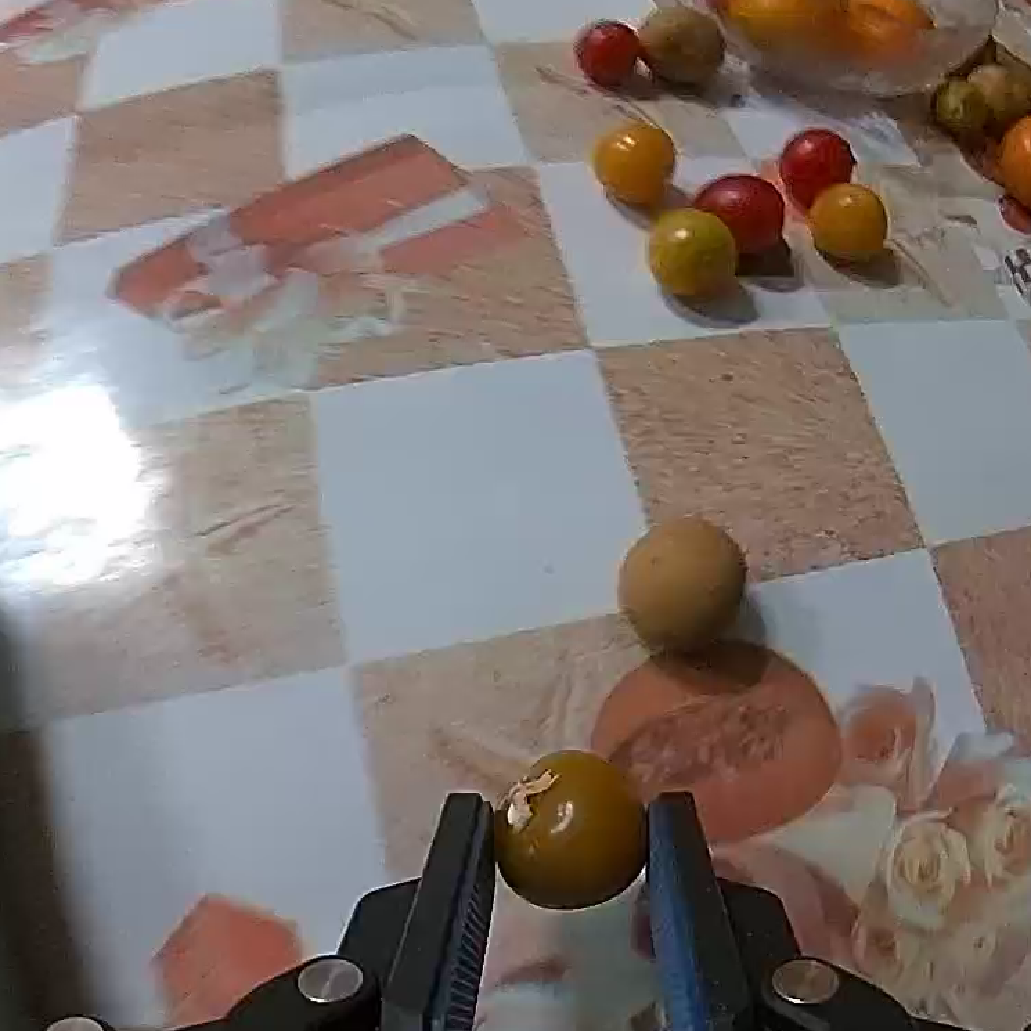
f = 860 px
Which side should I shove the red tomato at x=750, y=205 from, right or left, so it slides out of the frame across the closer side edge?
left
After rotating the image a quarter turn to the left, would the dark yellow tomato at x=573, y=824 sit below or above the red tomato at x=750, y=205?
below
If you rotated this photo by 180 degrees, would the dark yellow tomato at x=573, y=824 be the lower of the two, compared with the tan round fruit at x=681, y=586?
no
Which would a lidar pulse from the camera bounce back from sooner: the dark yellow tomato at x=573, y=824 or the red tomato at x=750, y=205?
the dark yellow tomato
